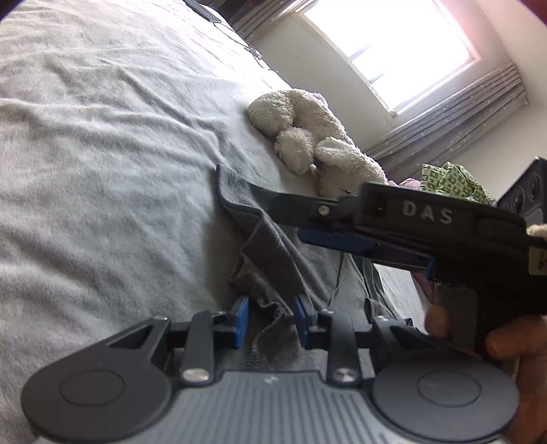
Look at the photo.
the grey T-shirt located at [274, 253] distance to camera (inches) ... 7
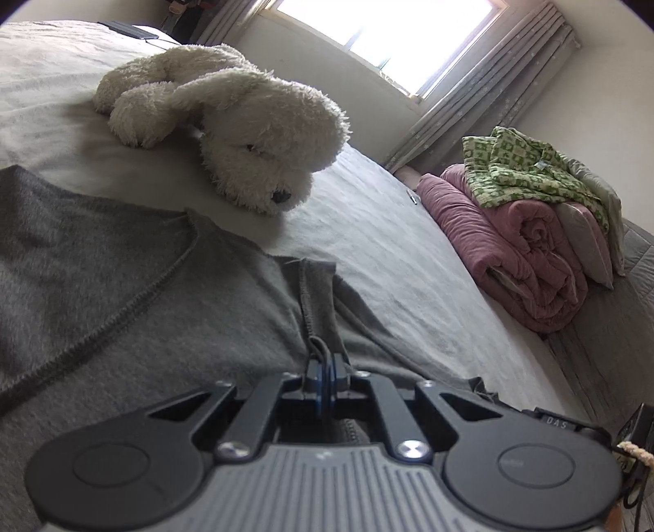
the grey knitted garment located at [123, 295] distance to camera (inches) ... 4
